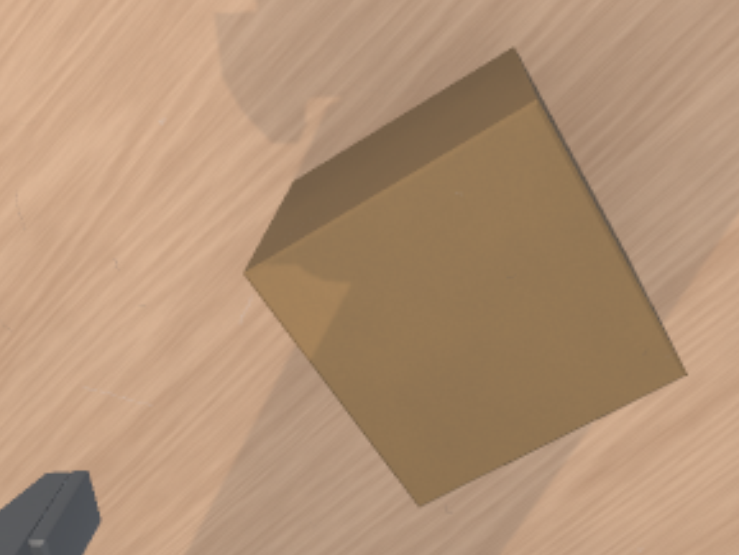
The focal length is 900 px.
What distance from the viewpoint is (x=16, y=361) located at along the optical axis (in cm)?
22.0

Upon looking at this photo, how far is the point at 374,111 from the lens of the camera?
0.625 feet

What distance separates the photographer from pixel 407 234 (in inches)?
5.61

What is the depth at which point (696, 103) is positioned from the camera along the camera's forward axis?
0.18 metres

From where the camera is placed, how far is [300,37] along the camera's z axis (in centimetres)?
18.6

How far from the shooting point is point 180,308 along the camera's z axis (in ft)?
0.69

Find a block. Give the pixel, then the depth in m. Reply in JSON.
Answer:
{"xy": [461, 285], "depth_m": 0.145}

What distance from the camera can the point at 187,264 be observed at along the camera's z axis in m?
0.21

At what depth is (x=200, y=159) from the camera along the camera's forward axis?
0.20 m
